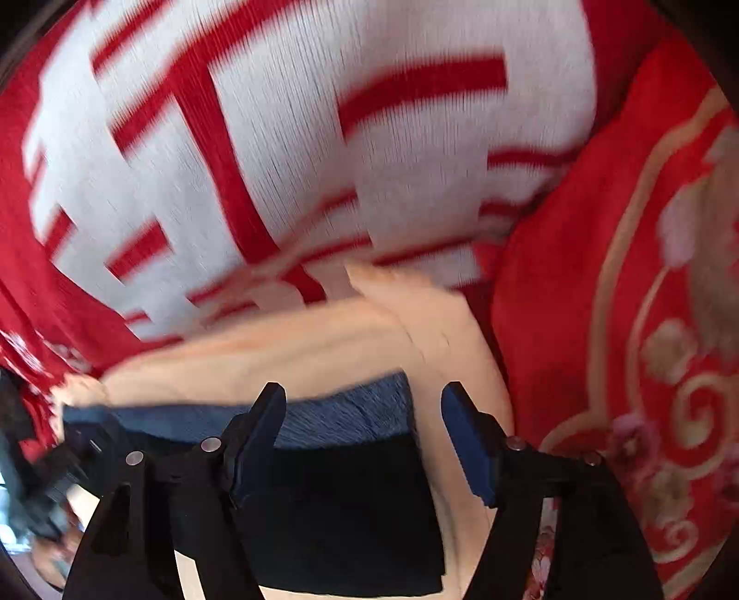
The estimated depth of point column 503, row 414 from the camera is 15.7 cm.
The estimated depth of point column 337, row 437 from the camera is 17.3 cm.
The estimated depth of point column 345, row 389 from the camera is 18.6 cm.
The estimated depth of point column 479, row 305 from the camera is 18.1 cm.
